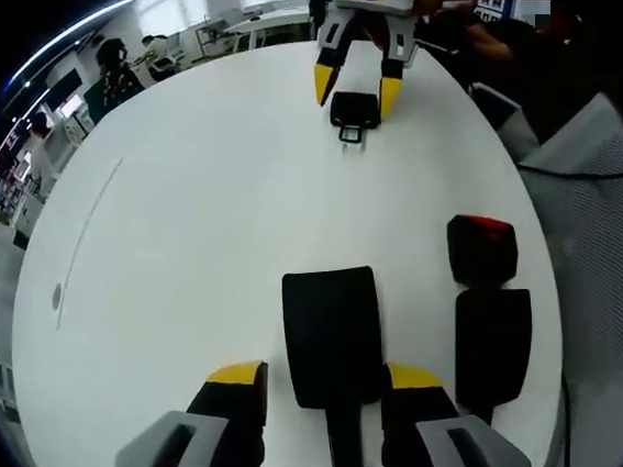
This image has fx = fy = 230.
How far apart, point to point, are pixel (443, 291) and pixel (389, 254)?
[A] 45mm
[B] 75mm
[A]
I need to know: is pixel (435, 296) over 60mm from the camera?
[A] Yes
[B] No
[A]
From the camera, how far is pixel (443, 291)?
[A] 131mm
[B] 274mm
[A]
quick check: pixel (365, 130) or pixel (202, 336) closer to cam?
[A] pixel (365, 130)
[B] pixel (202, 336)
[B]
Pixel (218, 343) is how far from pixel (435, 296)?
[A] 244mm
[B] 145mm
[B]
Range to pixel (379, 277)?
[A] 280mm
[B] 141mm
[B]
Estimate the distance that separates pixel (365, 130) and pixel (202, 336).
[A] 463mm
[B] 228mm
[B]
